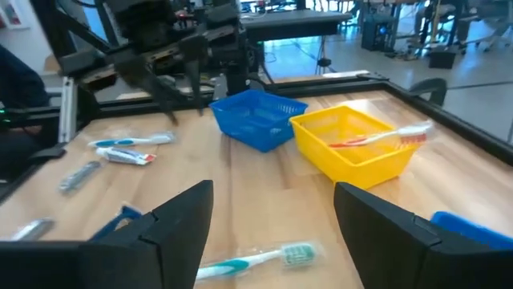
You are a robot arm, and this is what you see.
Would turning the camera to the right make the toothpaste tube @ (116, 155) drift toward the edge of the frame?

yes

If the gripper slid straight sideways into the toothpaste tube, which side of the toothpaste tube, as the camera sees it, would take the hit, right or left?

right

